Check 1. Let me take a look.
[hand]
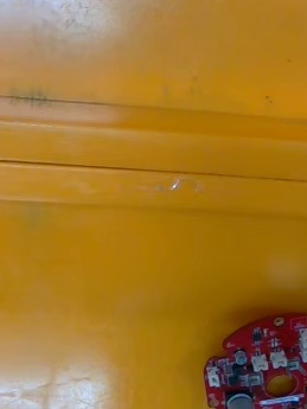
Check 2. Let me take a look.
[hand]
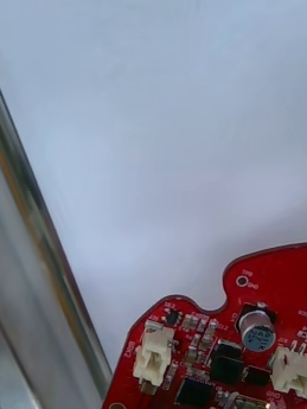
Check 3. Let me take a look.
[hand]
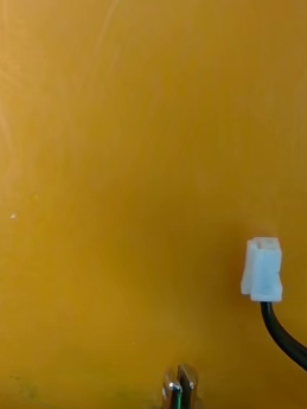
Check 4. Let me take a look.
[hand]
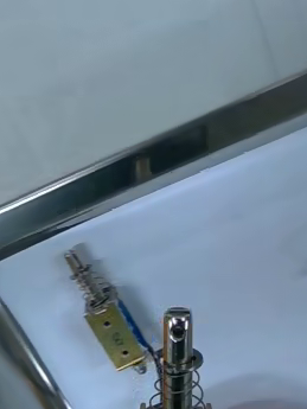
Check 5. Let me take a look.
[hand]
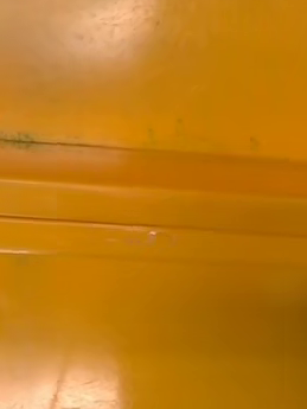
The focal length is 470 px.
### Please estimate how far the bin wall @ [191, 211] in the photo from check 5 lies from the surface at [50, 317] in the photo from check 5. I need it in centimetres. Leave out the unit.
12.5

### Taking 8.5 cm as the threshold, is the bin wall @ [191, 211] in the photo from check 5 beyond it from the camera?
Yes.

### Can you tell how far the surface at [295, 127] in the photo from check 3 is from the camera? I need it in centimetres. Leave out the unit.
6.2

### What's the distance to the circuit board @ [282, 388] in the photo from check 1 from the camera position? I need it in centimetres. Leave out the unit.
27.4

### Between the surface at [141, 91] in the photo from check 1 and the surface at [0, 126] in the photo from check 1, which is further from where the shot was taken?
surface at [141, 91] in the photo from check 1

